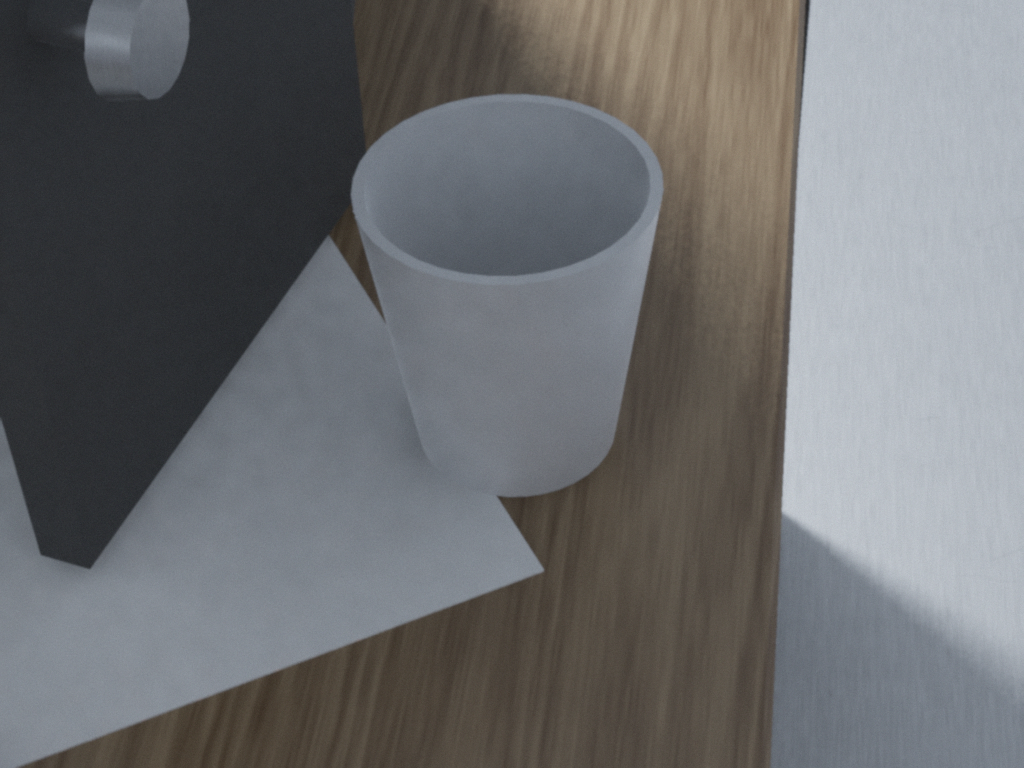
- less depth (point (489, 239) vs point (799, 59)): point (489, 239)
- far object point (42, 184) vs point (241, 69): point (241, 69)
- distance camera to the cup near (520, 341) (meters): 0.455
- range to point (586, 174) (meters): 0.495
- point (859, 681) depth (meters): 1.319
